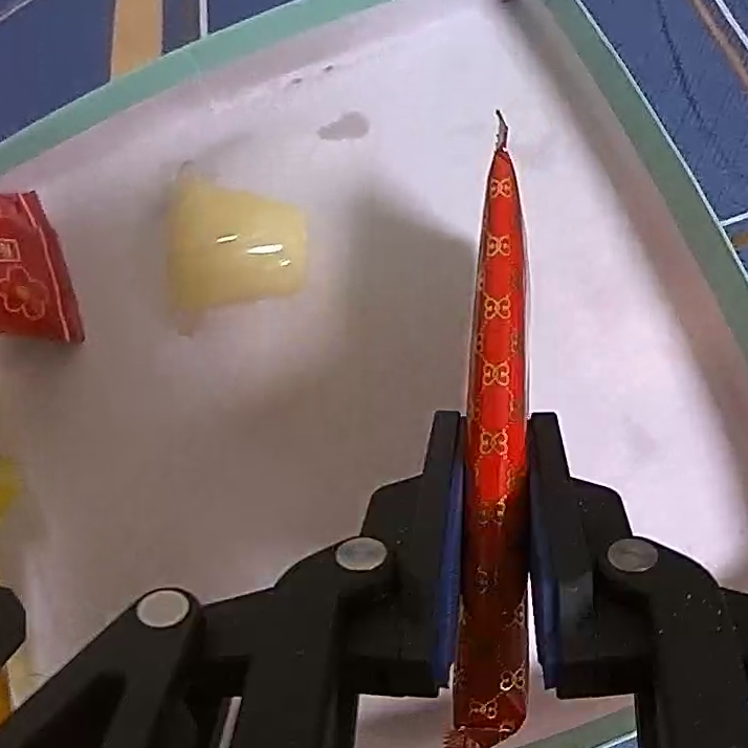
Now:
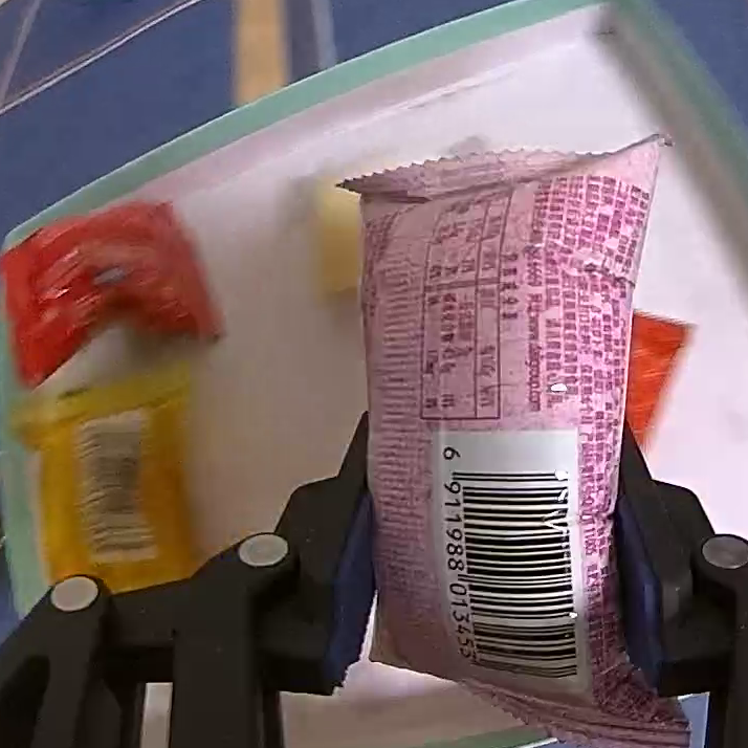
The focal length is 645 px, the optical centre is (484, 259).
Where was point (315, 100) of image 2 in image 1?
[184, 75]
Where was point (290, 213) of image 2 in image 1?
[155, 201]
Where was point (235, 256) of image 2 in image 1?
[98, 249]
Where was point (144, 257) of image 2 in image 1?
[3, 252]
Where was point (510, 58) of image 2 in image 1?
[398, 28]
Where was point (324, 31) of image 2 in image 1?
[204, 1]
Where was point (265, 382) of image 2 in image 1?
[126, 391]
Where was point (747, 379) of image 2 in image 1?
[655, 392]
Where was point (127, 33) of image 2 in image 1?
[11, 6]
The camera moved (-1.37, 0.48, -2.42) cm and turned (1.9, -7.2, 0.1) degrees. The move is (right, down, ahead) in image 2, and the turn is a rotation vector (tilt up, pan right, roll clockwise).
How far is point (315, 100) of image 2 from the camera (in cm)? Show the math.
Same point in image 1: (184, 75)
Lens distortion: too large to triangulate
Depth by eye ≈ 24.3 cm
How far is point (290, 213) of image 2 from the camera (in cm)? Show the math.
Same point in image 1: (155, 201)
Lens distortion: too large to triangulate
Depth by eye ≈ 24.5 cm
